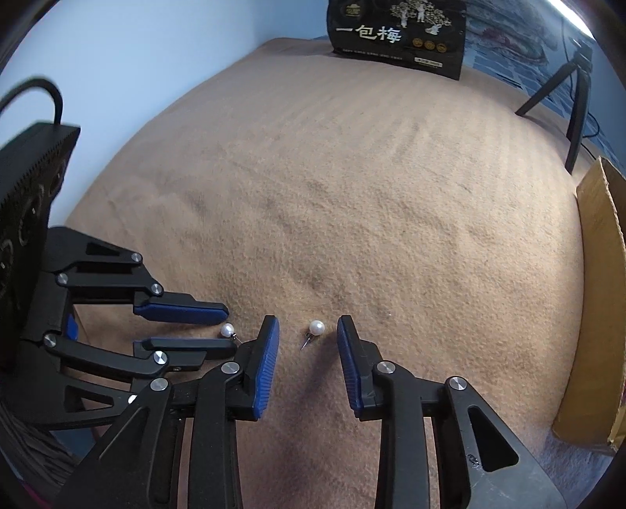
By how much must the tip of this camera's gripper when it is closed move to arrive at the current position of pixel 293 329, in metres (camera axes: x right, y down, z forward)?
(-0.009, 0.003, 0.003)

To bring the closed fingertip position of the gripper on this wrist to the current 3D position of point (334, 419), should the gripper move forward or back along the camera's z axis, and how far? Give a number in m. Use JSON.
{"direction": "back", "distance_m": 0.024}

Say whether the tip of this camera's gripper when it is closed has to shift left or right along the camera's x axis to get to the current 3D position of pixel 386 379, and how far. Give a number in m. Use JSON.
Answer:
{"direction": "right", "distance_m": 0.025}

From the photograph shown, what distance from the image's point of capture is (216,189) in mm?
196

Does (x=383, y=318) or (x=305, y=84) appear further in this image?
(x=305, y=84)

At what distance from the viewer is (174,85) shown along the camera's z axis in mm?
338

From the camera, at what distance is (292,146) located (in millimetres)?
204

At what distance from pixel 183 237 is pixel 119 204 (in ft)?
0.519

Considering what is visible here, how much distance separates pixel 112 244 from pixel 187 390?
0.116 m

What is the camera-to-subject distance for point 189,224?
0.606 ft

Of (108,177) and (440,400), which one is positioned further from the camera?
(108,177)

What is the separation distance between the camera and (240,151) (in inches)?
8.50

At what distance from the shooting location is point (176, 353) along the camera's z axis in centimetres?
10.5

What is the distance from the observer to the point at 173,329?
0.478ft

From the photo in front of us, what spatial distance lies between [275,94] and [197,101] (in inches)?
6.52

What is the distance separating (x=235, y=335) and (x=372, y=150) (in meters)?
0.177

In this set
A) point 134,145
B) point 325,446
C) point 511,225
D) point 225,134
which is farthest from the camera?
point 134,145

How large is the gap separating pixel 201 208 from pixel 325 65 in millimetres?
322

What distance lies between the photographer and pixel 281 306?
140mm

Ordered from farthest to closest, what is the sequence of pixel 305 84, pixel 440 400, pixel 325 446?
pixel 305 84
pixel 325 446
pixel 440 400

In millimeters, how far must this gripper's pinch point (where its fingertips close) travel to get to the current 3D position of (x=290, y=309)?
16

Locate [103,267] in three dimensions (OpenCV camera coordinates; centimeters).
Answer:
(-12.2, 0.4, 10.6)

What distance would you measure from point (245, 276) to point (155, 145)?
291 mm

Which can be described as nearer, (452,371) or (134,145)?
(452,371)

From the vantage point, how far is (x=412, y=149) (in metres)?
0.180

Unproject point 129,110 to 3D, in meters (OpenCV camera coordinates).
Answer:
(-0.338, -0.285, 0.294)

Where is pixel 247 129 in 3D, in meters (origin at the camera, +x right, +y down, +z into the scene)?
(-0.067, -0.146, 0.235)
